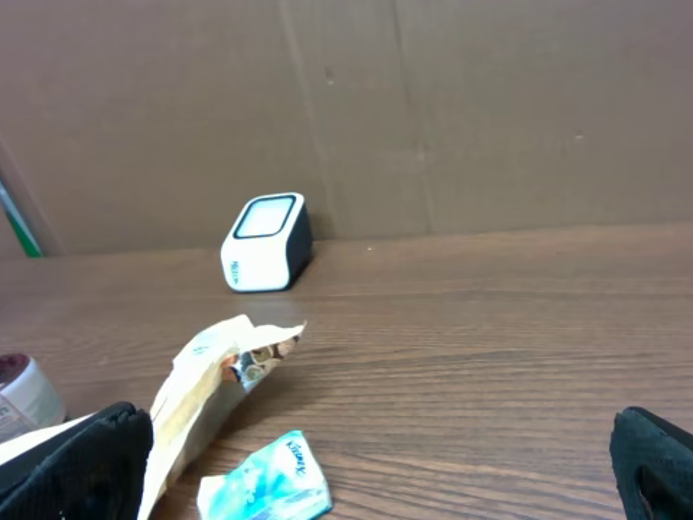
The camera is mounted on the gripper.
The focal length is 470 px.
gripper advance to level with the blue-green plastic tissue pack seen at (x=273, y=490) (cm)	12.6
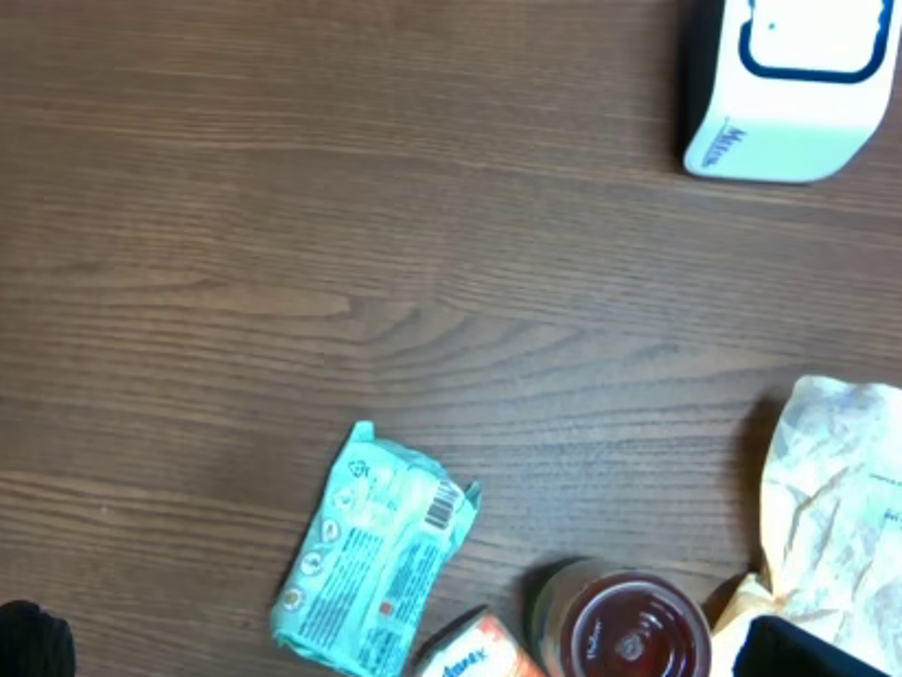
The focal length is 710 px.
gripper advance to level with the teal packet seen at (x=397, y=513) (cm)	23.1
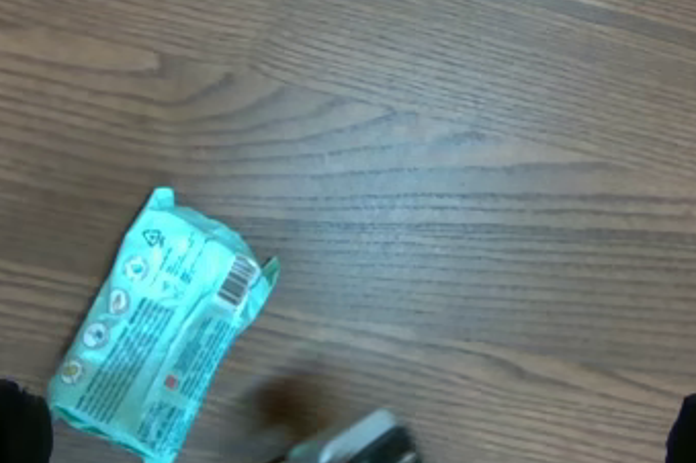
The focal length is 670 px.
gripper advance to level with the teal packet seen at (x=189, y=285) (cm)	20.7
